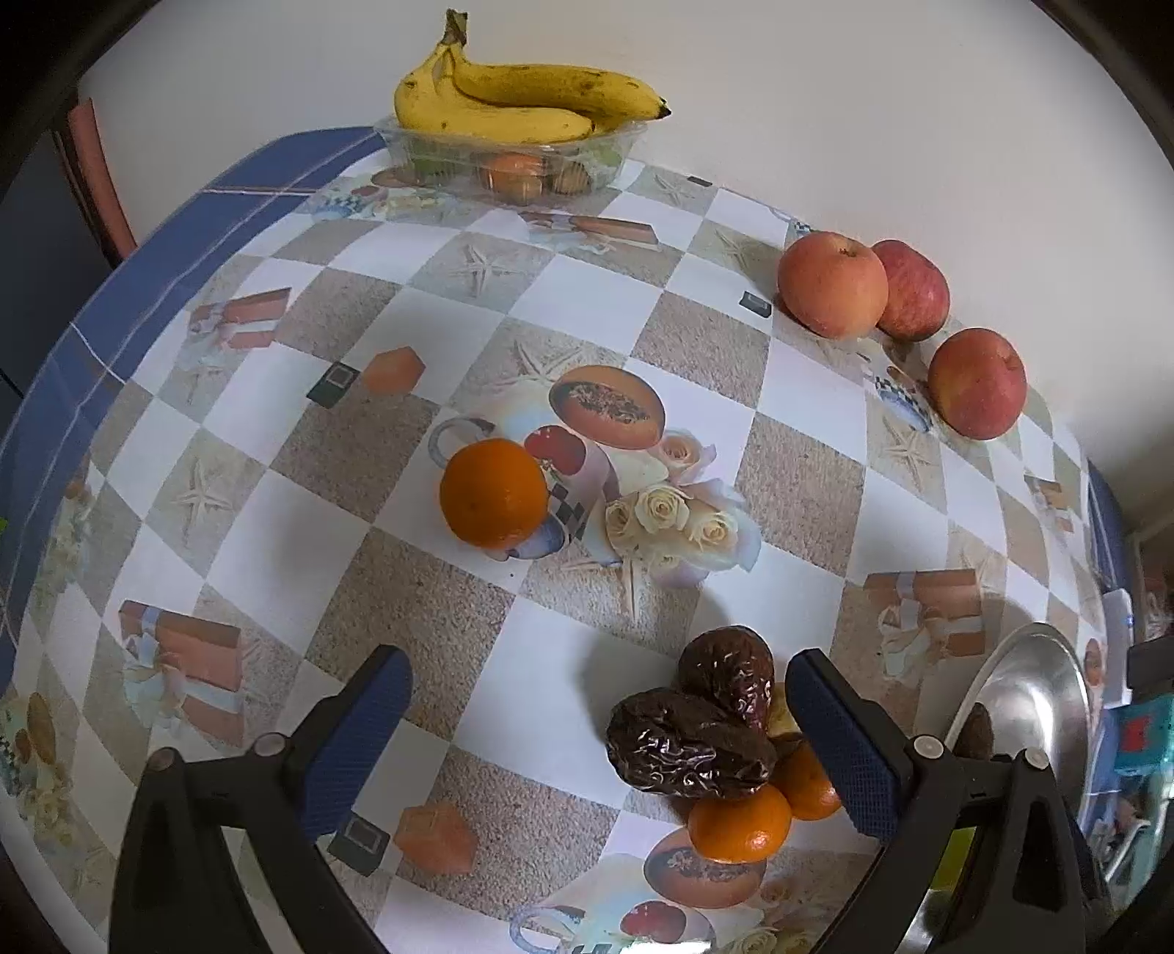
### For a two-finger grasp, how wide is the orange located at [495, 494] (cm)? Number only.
4

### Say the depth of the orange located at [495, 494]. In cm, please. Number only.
14

